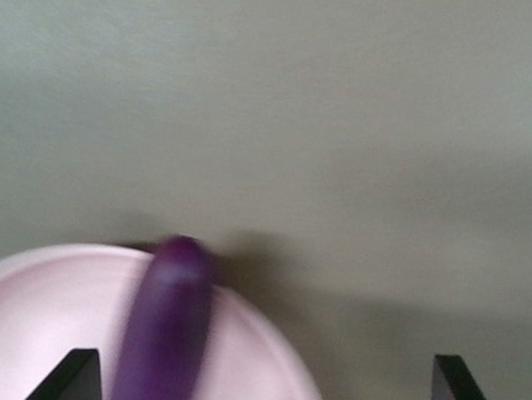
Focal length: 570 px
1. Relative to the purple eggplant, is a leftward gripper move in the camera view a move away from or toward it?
toward
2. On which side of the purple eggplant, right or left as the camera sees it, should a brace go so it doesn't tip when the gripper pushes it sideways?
left
